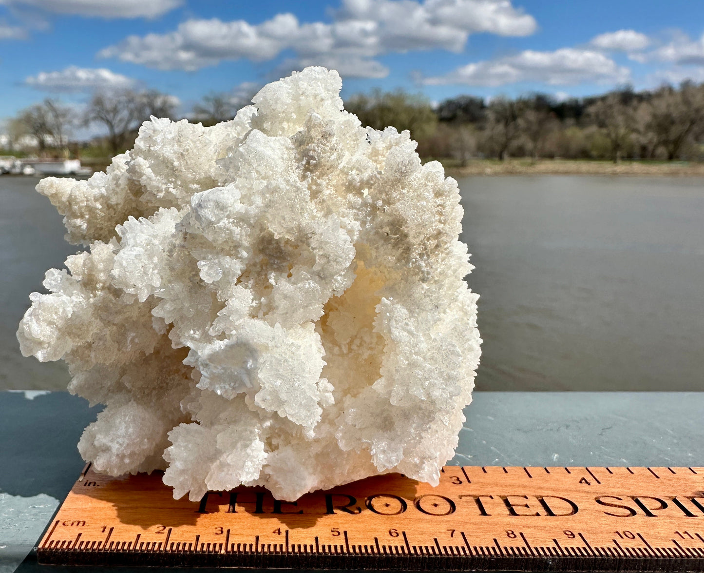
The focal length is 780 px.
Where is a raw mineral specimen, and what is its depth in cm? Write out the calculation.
Position in the image: (264, 300)
Edges: (31, 297), (475, 304)
Apparent size = √((475 − 31)² + (304 − 297)²) = 444 px
Actual size ≈ 8.2 cm
Depth = focal length × actual size ÷ apparent size = 780 × 8.2 ÷ 444 = 14.4 cm
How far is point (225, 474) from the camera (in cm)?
14.3
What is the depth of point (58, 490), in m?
0.151
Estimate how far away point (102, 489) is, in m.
0.148
